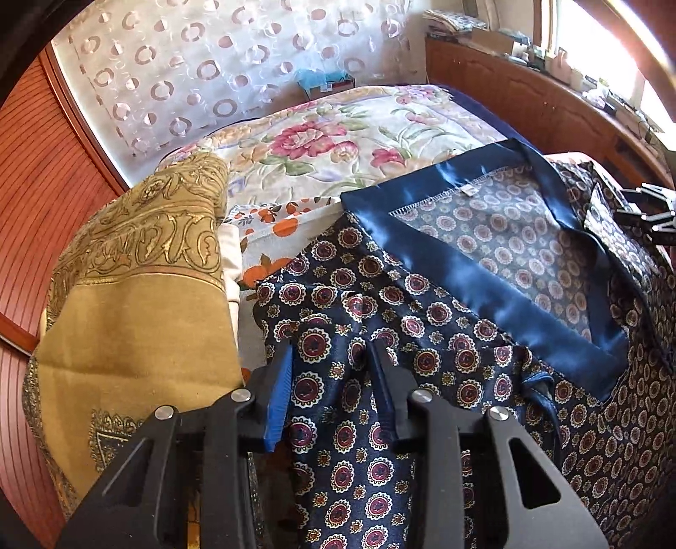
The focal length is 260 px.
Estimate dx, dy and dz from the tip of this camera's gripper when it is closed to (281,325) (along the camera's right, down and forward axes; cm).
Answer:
(-2.8, -1.1, 1.3)

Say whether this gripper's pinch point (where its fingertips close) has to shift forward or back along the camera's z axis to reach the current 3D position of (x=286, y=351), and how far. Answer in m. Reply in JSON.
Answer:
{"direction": "back", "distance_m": 0.024}

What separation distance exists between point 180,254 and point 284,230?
0.342 ft

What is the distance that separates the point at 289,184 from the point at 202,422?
0.631m

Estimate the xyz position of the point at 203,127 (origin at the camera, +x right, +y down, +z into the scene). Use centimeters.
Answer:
(-82.9, -101.1, 131.9)

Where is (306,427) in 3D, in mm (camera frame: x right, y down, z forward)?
(-11, 64, 102)

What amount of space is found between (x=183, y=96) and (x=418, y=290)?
1.759m

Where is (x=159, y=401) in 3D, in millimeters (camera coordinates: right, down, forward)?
(-59, 41, 68)

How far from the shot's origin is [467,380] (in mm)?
115

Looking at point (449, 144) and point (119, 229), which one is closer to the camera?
point (119, 229)

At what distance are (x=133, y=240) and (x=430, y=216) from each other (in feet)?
0.624

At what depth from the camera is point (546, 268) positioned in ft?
0.472

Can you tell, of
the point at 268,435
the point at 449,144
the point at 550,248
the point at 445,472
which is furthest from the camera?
the point at 449,144

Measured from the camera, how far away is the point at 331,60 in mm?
1209

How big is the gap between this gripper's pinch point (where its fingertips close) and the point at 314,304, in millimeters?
28

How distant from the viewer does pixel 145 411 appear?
6.4cm

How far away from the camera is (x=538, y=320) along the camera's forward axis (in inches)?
4.99

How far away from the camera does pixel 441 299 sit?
0.145m

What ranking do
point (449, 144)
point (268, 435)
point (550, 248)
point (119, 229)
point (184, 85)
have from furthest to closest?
point (184, 85) > point (449, 144) > point (550, 248) > point (119, 229) > point (268, 435)

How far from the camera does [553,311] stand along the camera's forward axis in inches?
5.04

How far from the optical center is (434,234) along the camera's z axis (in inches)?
6.75

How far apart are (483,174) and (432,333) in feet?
0.538

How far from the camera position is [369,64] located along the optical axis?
126.9 centimetres

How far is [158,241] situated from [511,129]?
1.144 meters

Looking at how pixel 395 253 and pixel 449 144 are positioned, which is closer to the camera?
pixel 395 253

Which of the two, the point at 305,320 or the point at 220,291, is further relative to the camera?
the point at 305,320

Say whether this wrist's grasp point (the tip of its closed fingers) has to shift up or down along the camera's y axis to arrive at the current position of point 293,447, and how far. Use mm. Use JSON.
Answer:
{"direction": "down", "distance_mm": 38}
